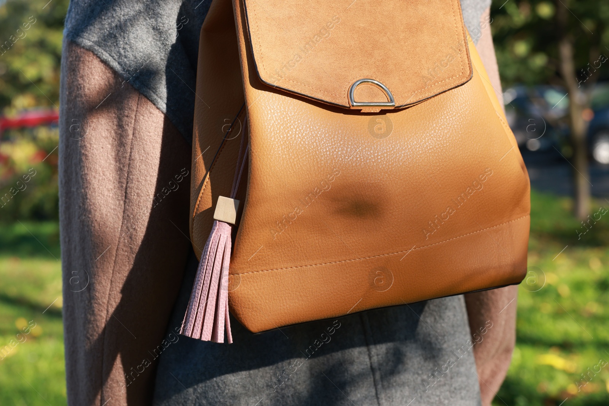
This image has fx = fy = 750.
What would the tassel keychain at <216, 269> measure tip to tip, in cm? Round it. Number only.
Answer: 18
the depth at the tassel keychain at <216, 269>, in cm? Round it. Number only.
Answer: 61
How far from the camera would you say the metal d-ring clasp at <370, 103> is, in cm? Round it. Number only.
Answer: 62
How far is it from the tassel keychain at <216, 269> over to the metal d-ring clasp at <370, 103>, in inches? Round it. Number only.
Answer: 7
